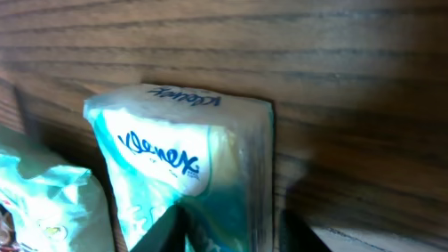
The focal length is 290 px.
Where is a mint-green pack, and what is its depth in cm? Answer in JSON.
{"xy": [49, 191], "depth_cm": 10.9}
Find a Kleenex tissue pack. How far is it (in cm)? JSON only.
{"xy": [185, 138], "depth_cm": 7.5}
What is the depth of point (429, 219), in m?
0.077
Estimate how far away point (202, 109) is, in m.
0.080
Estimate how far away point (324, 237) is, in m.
0.096
